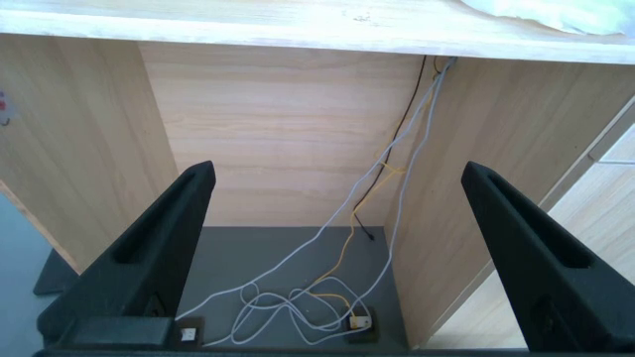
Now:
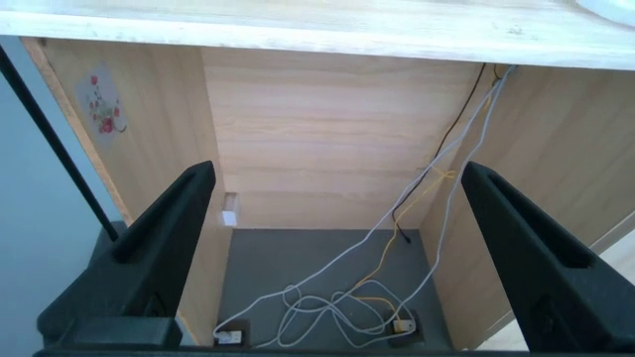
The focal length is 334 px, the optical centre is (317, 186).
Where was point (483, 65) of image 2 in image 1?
[424, 59]
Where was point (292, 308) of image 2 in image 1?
[248, 305]
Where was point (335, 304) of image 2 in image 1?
[292, 301]
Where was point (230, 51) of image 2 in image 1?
[169, 46]
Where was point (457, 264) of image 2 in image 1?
[411, 260]
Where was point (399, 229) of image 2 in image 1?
[361, 226]
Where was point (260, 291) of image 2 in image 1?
[218, 288]
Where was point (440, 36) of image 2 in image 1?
[271, 18]
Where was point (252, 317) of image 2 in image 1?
[207, 315]
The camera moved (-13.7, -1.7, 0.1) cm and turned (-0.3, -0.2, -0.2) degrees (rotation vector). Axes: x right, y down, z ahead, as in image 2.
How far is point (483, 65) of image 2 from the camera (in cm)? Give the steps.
Match in image 1: (424, 59)
Lens distortion: small
Corrected for the turn = (424, 59) rotated by (0.3, 0.2, 0.2) degrees = (426, 57)
Shift in x = 426 - 483 = -57 px
Pixels from centre = 426 - 317 = 109 px
Depth = (focal length · move right - pixels from centre · move ahead) / shift = (334 · (-13.7) - 109 · 0.1) / (-57) = (-4575.8 - 10.9) / (-57) = -4586.7 / (-57) = 80.5 cm
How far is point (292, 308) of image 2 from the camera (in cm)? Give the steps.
Match in image 1: (248, 305)
Lens distortion: small
Corrected for the turn = (248, 305) rotated by (0.3, 0.2, 0.2) degrees = (249, 303)
Shift in x = 249 - 292 = -43 px
Pixels from centre = 249 - 317 = -68 px
Depth = (focal length · move right - pixels from centre · move ahead) / shift = (334 · (-13.7) - (-68) · 0.1) / (-43) = (-4575.8 - (-6.8)) / (-43) = -4569 / (-43) = 106.3 cm
